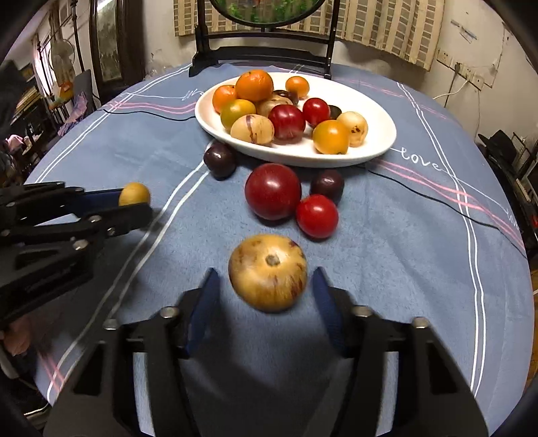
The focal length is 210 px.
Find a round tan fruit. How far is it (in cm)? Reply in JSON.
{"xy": [266, 266], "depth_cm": 10.6}
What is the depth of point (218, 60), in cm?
43.1
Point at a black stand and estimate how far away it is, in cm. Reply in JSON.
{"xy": [206, 56], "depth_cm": 42.5}
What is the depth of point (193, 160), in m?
0.201
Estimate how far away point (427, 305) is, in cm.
11.3
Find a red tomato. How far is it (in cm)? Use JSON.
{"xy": [316, 214], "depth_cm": 13.5}
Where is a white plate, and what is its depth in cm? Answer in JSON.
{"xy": [299, 154], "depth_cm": 15.5}
